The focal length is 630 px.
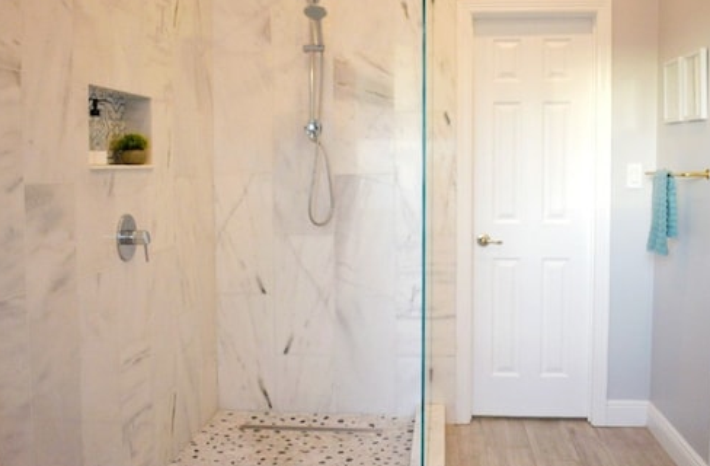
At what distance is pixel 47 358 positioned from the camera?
186 centimetres

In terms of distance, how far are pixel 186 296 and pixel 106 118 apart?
0.86 meters

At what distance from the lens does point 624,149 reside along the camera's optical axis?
307 cm

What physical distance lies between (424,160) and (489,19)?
4.65 ft

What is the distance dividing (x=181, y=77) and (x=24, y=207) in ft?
3.63

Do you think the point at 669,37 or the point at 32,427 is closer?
the point at 32,427

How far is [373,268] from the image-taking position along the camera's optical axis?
9.81 feet

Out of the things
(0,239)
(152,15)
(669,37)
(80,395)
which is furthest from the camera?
(669,37)

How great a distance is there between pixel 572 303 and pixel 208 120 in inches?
80.2

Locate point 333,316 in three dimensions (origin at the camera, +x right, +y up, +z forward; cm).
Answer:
(-10, -39, 300)

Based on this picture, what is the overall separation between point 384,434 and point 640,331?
1.41 meters

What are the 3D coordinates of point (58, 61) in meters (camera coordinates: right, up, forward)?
(-0.86, 0.50, 1.88)

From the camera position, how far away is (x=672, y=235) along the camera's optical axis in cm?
277

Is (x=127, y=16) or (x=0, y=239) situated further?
(x=127, y=16)

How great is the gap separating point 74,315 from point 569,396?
245cm

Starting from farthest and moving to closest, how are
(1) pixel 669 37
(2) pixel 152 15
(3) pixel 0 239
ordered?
(1) pixel 669 37 > (2) pixel 152 15 > (3) pixel 0 239

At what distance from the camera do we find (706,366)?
8.30 ft

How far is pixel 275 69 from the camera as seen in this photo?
2.91 m

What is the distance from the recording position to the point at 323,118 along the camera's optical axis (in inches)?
115

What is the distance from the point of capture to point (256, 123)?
294cm

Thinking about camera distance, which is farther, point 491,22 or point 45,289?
point 491,22

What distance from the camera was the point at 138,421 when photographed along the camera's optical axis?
93.5 inches

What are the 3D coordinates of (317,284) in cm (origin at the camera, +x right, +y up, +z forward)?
(-17, -24, 300)
